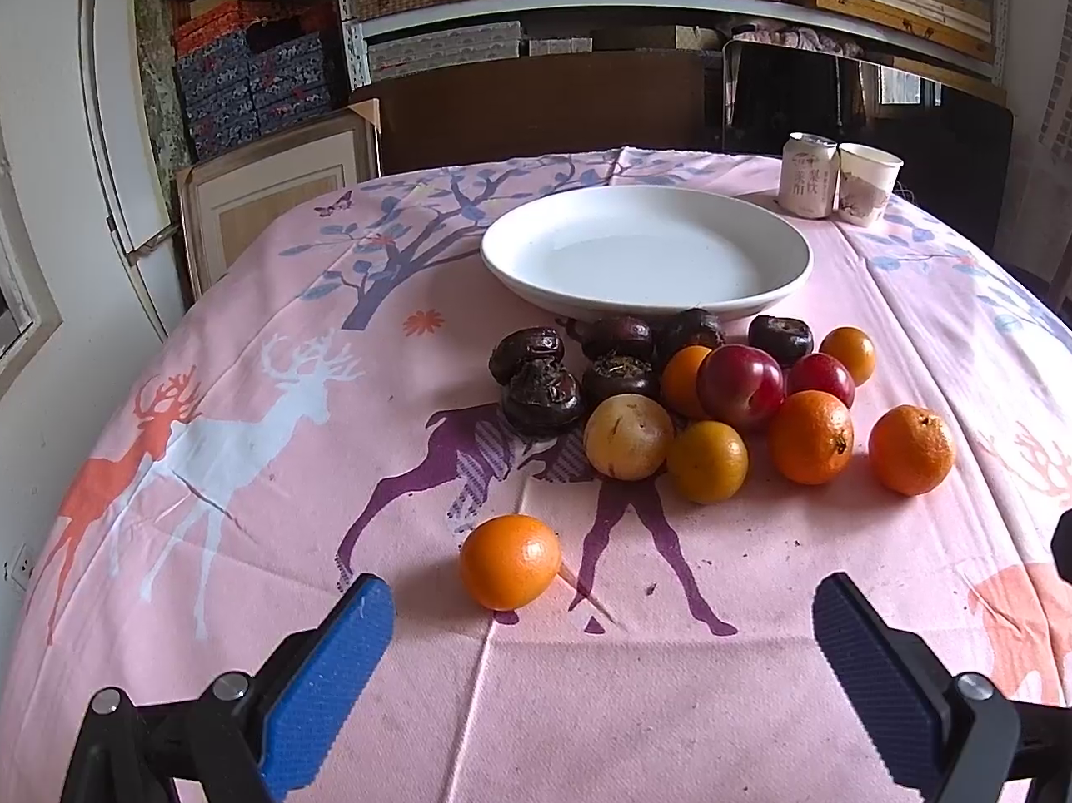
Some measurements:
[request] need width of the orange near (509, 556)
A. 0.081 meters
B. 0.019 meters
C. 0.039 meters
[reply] C
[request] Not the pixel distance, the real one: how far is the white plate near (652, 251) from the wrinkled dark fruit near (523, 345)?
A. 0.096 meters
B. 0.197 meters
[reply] B
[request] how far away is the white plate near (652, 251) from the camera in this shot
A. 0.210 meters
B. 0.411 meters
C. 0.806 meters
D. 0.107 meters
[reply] B
